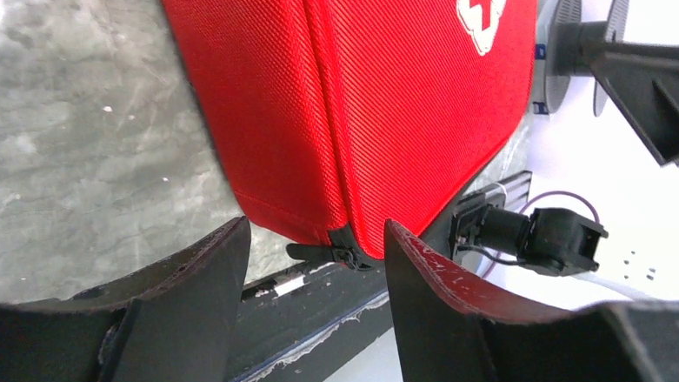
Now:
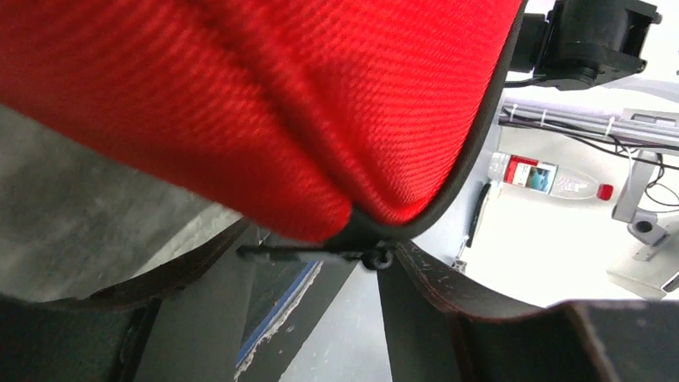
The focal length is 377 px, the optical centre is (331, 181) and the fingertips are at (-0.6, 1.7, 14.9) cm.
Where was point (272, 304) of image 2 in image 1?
[293, 341]
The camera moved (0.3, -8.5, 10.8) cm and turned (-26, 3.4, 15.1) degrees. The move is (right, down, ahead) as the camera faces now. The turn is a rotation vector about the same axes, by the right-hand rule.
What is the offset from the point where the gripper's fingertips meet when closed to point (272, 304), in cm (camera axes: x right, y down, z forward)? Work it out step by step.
Same point in image 1: (293, 341)
Lens distortion: small
With the camera's turn undone = (293, 341) rotated by (26, -3.4, -15.1) degrees = (292, 170)
Disparity in y = 170 − 304 = -134 px
Pixels from centre = 170 − 181 = -11 px
Depth = (focal length × move down − pixels from centre × move ahead) ÷ disparity = (377 × (-8.5) − (-11) × 10.8) ÷ (-134) = (-3204.5 − (-118.8)) ÷ (-134) = -3085.7 ÷ (-134) = 23.0 cm
Right of the camera = (x − centre x) × depth ÷ focal length = (272 − 331) × 23.0 ÷ 377 = -3.6 cm
Down from the camera = (y − centre y) × depth ÷ focal length = (304 − 181) × 23.0 ÷ 377 = 7.5 cm
Offset = (right, down, depth) − fingertips = (-3.6, 7.5, 23.0) − (-0.6, 1.7, 14.9) = (-3.0, 5.8, 8.1) cm
Is that point where the fingertips would close? no
